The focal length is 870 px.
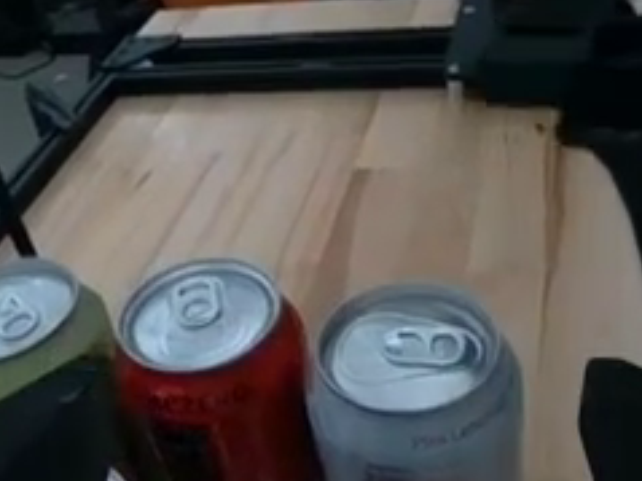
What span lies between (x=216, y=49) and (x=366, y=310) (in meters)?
0.58

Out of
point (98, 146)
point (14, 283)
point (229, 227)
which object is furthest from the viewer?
point (98, 146)

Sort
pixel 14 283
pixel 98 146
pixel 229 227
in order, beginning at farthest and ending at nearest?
1. pixel 98 146
2. pixel 229 227
3. pixel 14 283

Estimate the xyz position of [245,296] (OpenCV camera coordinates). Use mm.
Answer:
(-25, 19, 289)

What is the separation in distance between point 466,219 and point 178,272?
311 mm

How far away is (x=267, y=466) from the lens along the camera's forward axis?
28.3 cm

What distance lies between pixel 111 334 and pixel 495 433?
13.6 cm

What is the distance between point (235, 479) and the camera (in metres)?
0.28

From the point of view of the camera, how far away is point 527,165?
61.1cm

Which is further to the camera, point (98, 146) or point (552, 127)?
point (98, 146)

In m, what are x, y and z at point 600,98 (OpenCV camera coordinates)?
(0.079, -0.040, 0.251)

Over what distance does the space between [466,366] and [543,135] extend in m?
0.42

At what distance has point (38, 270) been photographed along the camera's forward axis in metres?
0.31

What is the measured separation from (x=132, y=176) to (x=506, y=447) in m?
0.48

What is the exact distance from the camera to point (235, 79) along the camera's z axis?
761 millimetres

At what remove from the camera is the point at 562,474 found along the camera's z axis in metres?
0.41

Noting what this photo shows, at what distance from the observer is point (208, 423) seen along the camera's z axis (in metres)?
0.27

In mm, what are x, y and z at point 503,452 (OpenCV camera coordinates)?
(55, 64, 264)

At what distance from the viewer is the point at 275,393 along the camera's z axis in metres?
0.27

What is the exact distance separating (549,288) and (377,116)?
24.0cm

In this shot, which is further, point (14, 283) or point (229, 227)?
point (229, 227)

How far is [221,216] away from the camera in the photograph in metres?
0.62

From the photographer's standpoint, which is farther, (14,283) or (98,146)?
(98,146)
